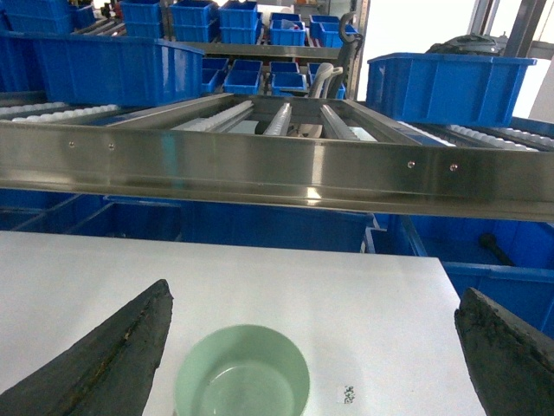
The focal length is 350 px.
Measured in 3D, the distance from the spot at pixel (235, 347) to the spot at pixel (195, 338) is 6 cm.
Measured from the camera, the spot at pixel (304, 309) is 44 cm away.
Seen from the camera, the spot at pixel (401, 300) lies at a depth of 47 cm.
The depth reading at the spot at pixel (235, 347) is 36 cm.
